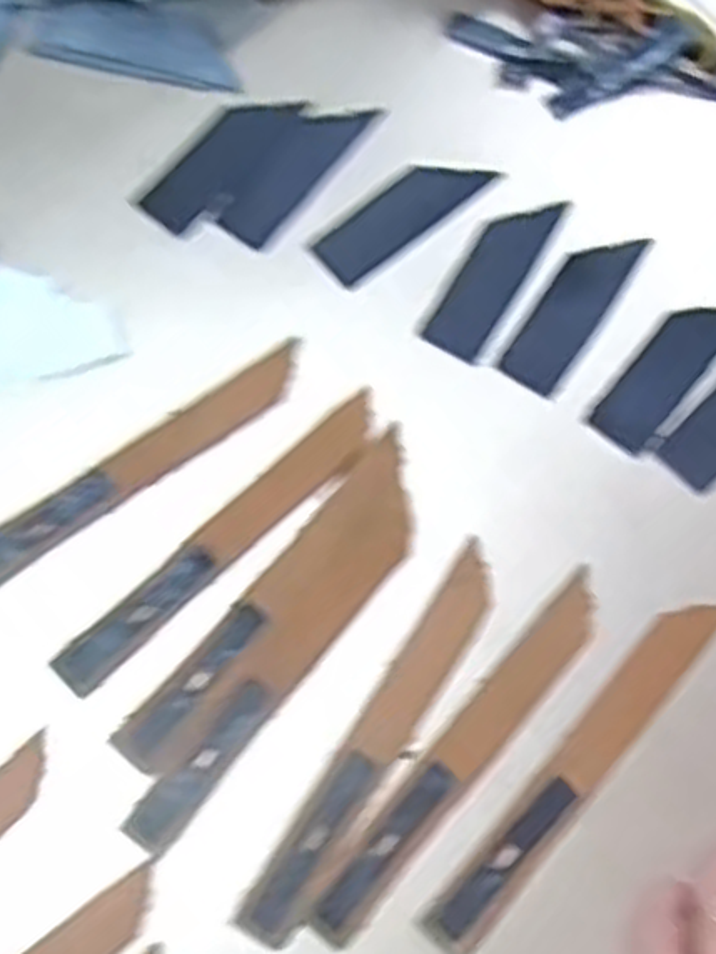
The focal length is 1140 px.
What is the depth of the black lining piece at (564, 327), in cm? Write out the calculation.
Edge pixels: (642, 239), (538, 394)
Real size: about 6.1 cm
Apparent size = sqrt((642 - 538)^2 + (394 - 239)^2) = 187 px
Depth = focal length * real size / apparent size = 1140 * 6.1 / 187 = 37.2 cm
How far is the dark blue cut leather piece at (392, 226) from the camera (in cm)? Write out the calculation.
Edge pixels: (341, 284), (491, 171)
Real size: about 6.3 cm
Apparent size = sqrt((491 - 341)^2 + (284 - 171)^2) = 188 px
Depth = focal length * real size / apparent size = 1140 * 6.3 / 188 = 38.2 cm
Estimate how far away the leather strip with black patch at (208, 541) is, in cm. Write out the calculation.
Edge pixels: (64, 683), (369, 411)
Real size: about 12.5 cm
Apparent size = sqrt((369 - 64)^2 + (683 - 411)^2) = 409 px
Depth = focal length * real size / apparent size = 1140 * 12.5 / 409 = 34.8 cm
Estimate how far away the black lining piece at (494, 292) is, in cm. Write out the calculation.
Edge pixels: (560, 202), (462, 360)
Real size: about 6.2 cm
Apparent size = sqrt((560 - 462)^2 + (360 - 202)^2) = 186 px
Depth = focal length * real size / apparent size = 1140 * 6.2 / 186 = 38.0 cm
